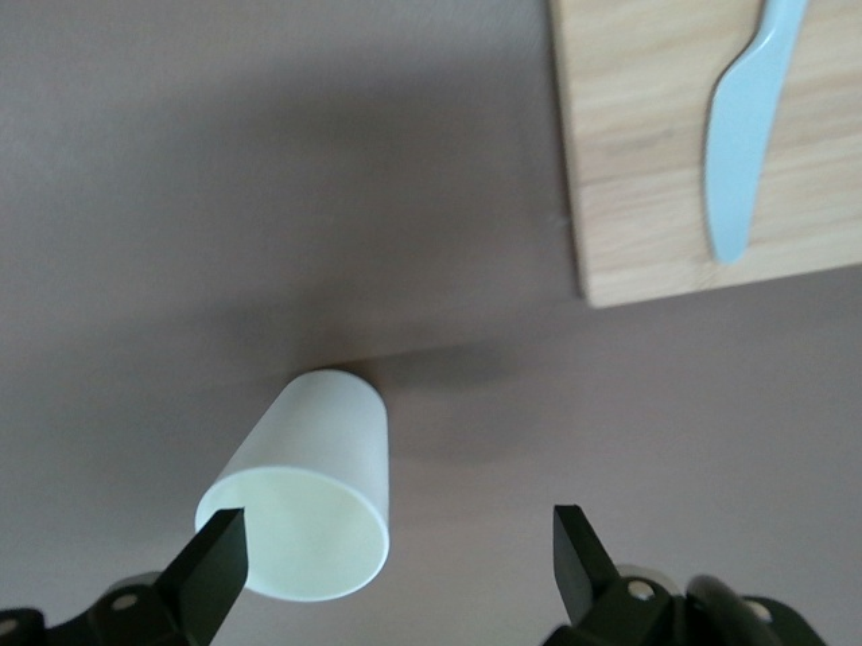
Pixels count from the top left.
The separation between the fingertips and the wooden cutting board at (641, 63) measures 176 mm.
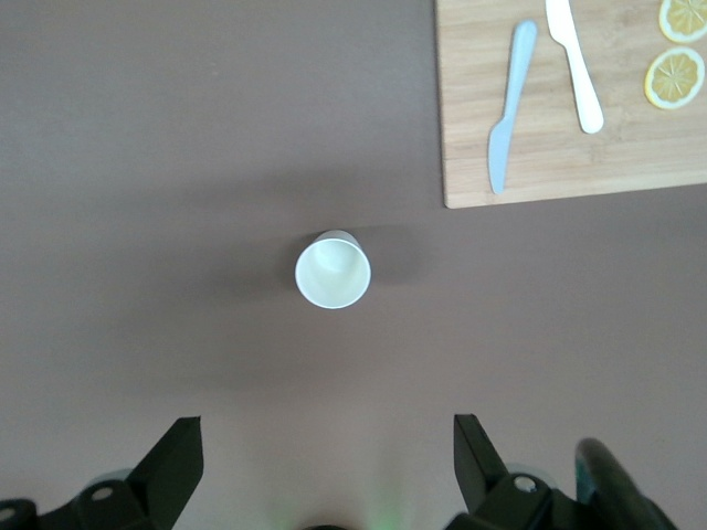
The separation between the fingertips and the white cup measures 348 mm.
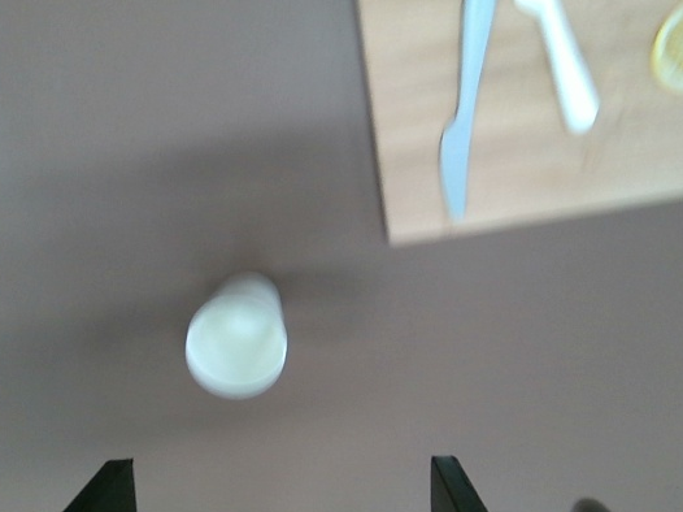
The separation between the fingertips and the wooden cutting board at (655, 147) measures 408 mm.
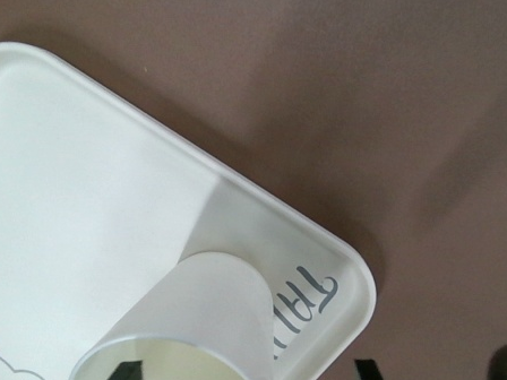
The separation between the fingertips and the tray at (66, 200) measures 132 mm.
